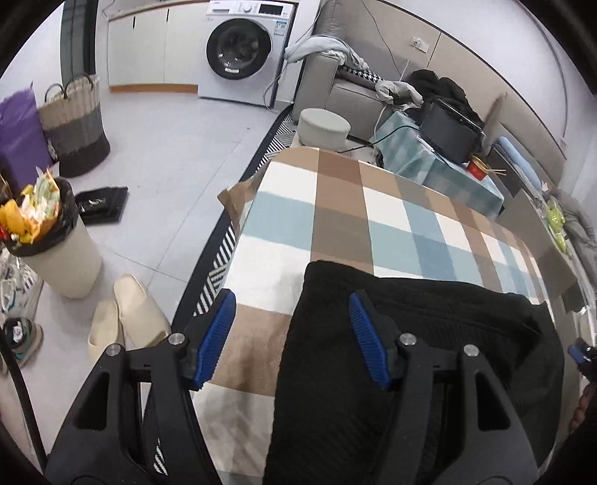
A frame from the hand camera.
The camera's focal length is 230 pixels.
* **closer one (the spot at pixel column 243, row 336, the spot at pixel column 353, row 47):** The spot at pixel column 243, row 336
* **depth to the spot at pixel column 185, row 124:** 1.41 metres
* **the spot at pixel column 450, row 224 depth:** 0.34 metres
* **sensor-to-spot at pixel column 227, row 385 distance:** 0.14 metres
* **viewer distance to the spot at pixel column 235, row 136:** 1.40 metres
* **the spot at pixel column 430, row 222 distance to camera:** 0.32 metres
